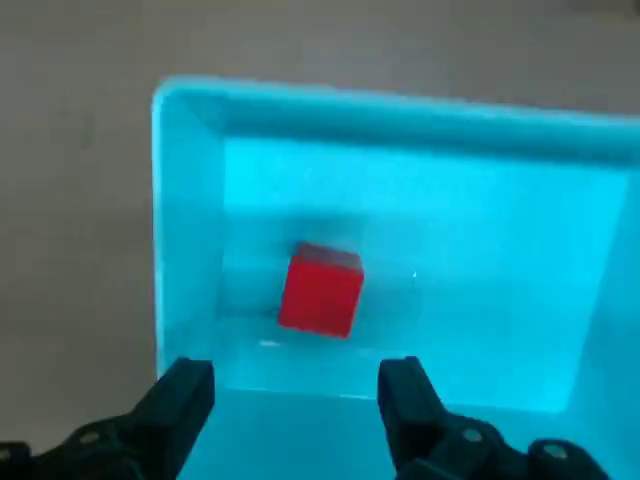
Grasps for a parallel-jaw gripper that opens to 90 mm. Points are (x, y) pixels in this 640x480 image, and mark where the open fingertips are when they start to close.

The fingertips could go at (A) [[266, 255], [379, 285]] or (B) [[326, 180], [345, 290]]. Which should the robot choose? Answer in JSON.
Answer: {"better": "A", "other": "finger_hits_object"}

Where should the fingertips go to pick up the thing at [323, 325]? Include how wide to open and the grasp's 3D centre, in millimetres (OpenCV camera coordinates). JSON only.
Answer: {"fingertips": [[272, 274], [367, 293]], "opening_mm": 71, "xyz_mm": [-2, 29, 284]}

